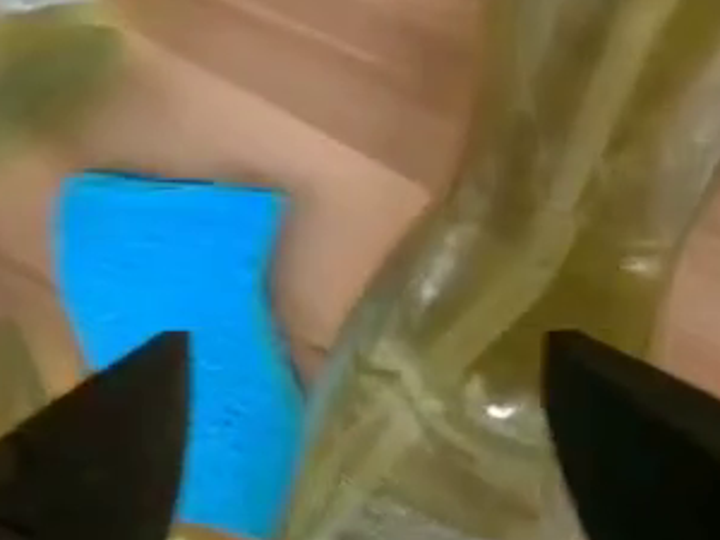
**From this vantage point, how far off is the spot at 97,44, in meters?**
0.188 m.

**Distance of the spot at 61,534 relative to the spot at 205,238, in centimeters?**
14.9 cm.

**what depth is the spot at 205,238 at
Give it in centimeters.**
20.6 cm.

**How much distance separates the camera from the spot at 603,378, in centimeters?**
9.0 cm.

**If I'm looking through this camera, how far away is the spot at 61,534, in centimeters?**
6.2 cm.

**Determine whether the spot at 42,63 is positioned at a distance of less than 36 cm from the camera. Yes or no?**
Yes.

